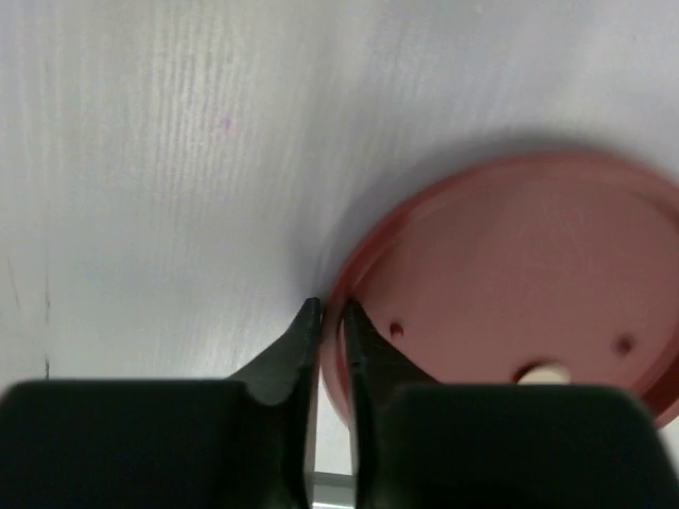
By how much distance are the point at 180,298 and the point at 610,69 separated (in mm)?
153

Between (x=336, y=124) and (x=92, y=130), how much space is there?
6.9 cm

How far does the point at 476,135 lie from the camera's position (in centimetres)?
12.5

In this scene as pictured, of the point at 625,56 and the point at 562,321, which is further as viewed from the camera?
the point at 562,321

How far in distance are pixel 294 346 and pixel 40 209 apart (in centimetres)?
9.3

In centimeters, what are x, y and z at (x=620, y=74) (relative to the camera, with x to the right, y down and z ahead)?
(8.1, -5.4, 11.9)

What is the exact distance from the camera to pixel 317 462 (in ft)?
0.638

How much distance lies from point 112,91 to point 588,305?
0.552 feet

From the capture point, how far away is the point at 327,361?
0.497 feet

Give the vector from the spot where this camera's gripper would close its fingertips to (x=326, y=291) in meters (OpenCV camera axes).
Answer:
(-0.003, -0.008, -0.001)

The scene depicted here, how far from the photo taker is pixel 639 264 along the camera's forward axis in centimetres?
14.1

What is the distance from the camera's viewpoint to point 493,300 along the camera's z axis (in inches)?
5.76

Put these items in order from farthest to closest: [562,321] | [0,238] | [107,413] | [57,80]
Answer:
[562,321]
[0,238]
[57,80]
[107,413]

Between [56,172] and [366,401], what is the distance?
0.114m

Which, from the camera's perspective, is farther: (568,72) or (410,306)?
(410,306)

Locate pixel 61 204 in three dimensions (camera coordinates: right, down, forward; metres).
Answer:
(-0.086, -0.017, 0.126)

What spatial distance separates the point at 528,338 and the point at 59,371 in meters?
0.179

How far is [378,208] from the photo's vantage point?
0.440 ft

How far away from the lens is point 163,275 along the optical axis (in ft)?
0.461

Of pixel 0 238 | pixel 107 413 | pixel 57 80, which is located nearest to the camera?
pixel 107 413

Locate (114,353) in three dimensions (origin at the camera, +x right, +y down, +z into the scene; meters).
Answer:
(-0.086, 0.036, 0.155)

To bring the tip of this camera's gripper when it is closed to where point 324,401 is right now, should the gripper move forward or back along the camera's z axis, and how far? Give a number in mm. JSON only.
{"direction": "forward", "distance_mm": 24}

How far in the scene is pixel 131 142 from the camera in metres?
0.119

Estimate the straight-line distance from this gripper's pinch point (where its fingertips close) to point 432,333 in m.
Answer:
0.037

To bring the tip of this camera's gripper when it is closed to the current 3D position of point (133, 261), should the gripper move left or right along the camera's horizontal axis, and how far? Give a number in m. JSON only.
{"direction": "left", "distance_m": 0.067}

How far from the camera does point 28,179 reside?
12.2cm

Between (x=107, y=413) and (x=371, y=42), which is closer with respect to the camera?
(x=107, y=413)
